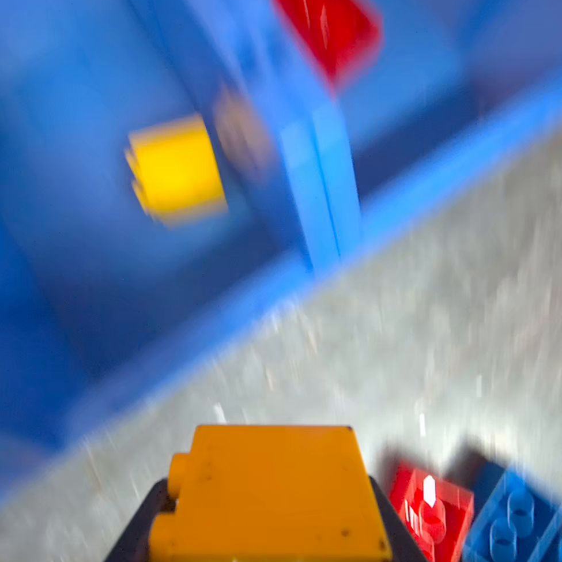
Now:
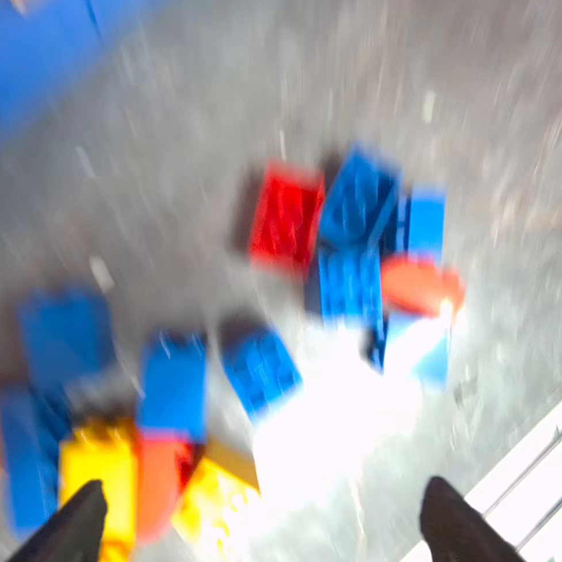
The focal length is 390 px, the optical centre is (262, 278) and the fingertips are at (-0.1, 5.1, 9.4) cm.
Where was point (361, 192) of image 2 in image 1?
[513, 511]
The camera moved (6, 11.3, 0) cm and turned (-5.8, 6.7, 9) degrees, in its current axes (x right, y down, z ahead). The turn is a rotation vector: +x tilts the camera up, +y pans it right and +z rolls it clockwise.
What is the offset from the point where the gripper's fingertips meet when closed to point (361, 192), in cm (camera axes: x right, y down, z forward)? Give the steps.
In image 1: (513, 511)
Lens distortion: small, but non-square pixels can throw off triangulation
Depth: about 21.6 cm
Right of the camera: about 5.4 cm
Down from the camera: about -4.5 cm
Offset = (right, down, depth) - fingertips = (5.4, -4.5, 21.6) - (-0.1, 5.1, 9.4) = (5.5, -9.6, 12.2) cm
Between the fingers? no
